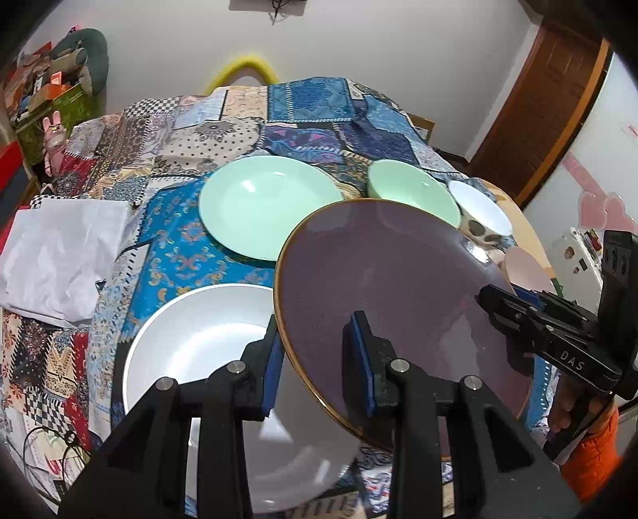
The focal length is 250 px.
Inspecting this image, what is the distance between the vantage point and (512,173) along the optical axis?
1.54m

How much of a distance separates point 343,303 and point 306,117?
655 mm

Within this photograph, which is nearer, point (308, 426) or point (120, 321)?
point (308, 426)

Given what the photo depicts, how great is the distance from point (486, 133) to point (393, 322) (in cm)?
257.1

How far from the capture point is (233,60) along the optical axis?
1002mm

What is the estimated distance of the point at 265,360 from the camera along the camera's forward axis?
0.273 ft

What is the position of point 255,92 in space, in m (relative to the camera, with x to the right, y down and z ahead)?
(-0.207, -0.534, 0.639)

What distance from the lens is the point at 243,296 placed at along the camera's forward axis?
21.0 cm

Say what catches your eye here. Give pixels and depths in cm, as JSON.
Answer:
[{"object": "patchwork-covered bed", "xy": [179, 255], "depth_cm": 23.1}, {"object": "pale mint-green plate", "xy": [262, 208], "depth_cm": 30.1}, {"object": "large white round plate", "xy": [191, 347], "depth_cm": 17.9}]

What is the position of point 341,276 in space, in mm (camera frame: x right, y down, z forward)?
(13, 11, 140)

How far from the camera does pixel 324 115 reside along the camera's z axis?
62.8 cm

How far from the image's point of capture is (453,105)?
1544 mm

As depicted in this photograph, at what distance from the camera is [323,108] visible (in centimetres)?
63.3

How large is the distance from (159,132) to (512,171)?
2.41m

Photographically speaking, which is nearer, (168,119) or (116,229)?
(116,229)

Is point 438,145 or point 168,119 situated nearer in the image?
point 168,119

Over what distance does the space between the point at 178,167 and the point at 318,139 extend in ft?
0.96

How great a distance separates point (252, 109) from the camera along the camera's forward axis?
1.963 feet
